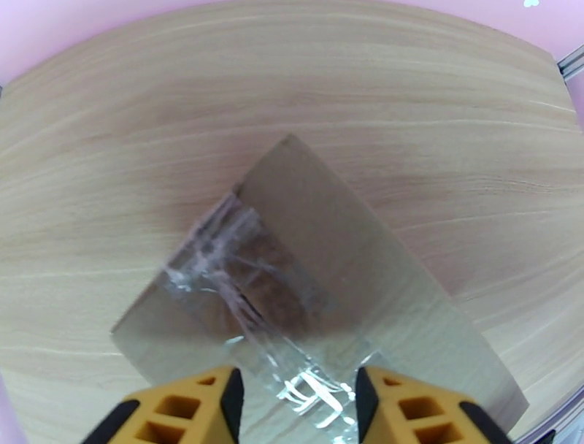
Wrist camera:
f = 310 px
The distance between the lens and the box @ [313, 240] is 0.126m.
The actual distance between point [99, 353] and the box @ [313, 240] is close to 0.297m.
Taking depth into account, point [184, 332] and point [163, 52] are 0.338m apart.
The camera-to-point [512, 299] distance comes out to 0.312m.
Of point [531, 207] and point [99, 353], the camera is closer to point [99, 353].
